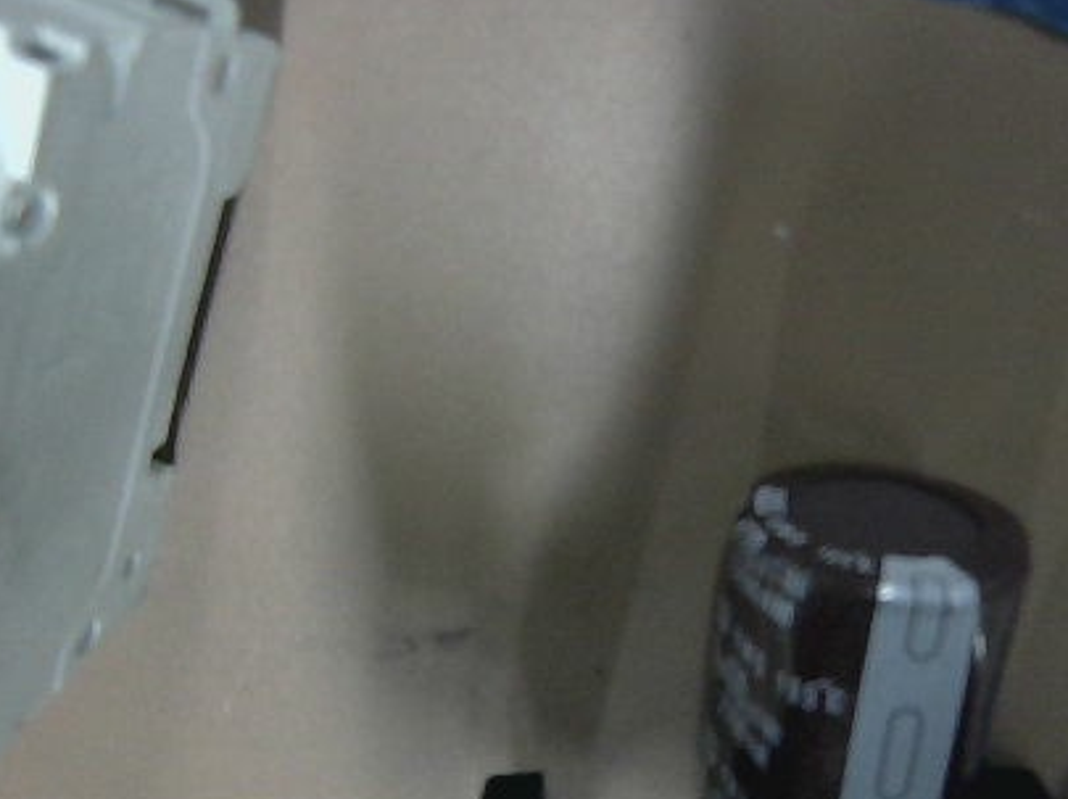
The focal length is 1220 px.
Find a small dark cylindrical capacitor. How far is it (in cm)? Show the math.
Pixel: (868, 581)
Edges: (705, 713), (974, 767)
Apparent span = sqrt((974 - 705)^2 + (767 - 713)^2) = 274 px
Actual span ≈ 2.8 cm
Depth = focal length * actual span / apparent span = 1220 * 2.8 / 274 = 12.5 cm
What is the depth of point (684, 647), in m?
0.15
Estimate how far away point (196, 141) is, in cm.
11.8
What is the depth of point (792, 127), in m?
0.13
